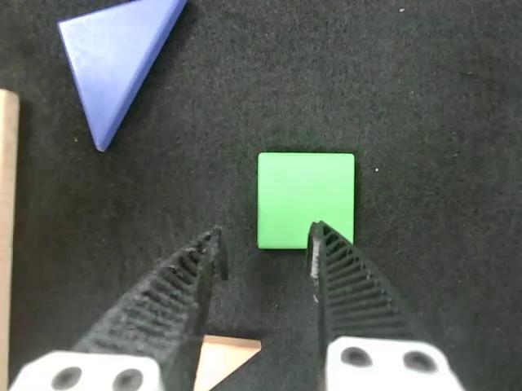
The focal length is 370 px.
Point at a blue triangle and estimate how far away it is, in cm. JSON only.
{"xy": [117, 53], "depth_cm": 13.5}
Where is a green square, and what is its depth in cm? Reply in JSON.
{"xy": [306, 200], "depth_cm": 13.7}
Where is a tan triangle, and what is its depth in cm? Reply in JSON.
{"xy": [225, 358], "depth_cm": 13.9}
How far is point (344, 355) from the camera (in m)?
0.073
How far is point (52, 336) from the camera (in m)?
0.143
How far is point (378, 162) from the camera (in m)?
0.144
